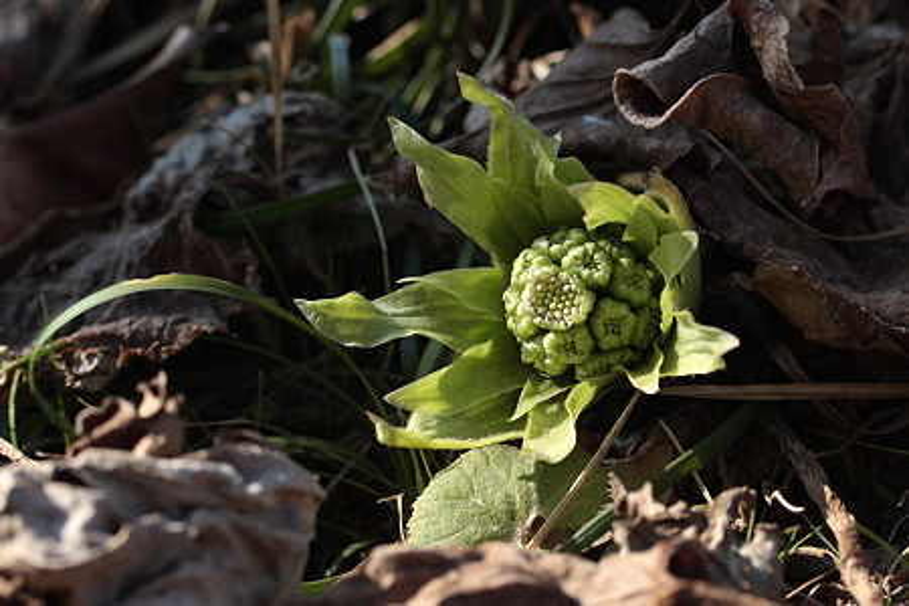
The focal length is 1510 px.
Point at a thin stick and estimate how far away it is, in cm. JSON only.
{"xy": [584, 473], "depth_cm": 29.1}
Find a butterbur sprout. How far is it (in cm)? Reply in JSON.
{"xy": [536, 293], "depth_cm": 29.2}
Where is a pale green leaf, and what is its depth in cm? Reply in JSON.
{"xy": [402, 318], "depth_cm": 30.4}
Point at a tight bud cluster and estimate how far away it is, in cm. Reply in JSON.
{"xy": [582, 304], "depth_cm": 28.8}
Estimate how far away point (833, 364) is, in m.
0.326
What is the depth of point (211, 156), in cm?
38.1
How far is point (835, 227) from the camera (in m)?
0.331
